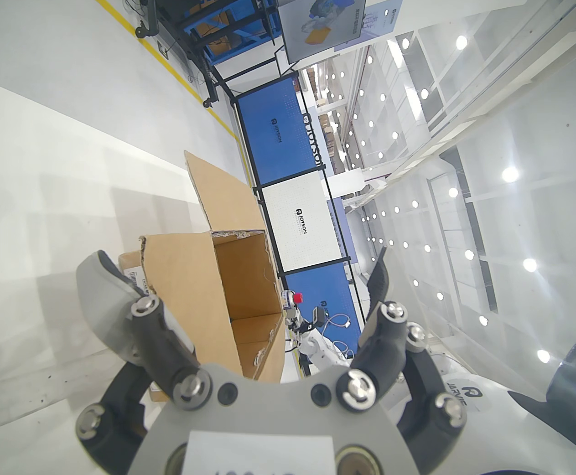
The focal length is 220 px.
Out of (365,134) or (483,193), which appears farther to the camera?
(365,134)

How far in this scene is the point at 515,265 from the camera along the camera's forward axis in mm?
3822

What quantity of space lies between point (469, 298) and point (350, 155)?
476.9 centimetres

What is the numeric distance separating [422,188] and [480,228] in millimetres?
1679

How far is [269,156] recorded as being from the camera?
332.5cm

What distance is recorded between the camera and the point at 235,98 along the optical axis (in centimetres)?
338.3

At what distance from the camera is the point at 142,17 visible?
1556 mm

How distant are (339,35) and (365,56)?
3.538 meters

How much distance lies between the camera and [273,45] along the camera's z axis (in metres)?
2.534

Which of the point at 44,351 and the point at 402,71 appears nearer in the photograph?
the point at 44,351

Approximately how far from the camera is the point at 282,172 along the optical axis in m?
3.300

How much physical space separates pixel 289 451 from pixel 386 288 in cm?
6.9

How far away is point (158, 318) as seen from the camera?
72 mm

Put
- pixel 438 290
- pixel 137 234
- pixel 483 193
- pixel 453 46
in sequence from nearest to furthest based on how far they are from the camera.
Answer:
pixel 137 234 → pixel 453 46 → pixel 483 193 → pixel 438 290

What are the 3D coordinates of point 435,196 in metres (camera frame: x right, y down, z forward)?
(3.516, -0.974, 5.294)

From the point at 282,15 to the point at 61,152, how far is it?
94.73 inches

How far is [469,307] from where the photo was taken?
5022mm

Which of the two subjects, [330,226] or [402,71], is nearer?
[330,226]

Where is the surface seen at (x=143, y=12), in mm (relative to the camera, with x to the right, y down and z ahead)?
(-1177, -1848, 1573)

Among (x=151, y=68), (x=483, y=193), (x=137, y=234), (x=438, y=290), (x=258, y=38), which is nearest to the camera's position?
(x=137, y=234)

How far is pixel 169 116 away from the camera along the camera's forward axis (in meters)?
1.651

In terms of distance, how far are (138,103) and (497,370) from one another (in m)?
7.103

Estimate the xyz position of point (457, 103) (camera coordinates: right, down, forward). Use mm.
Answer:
(3036, -2399, 3856)
